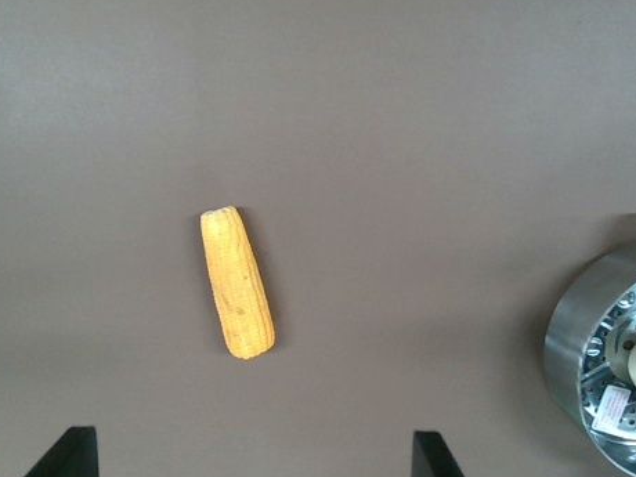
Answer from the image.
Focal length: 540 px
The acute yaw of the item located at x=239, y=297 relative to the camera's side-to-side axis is 77 deg.
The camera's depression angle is 80 deg.
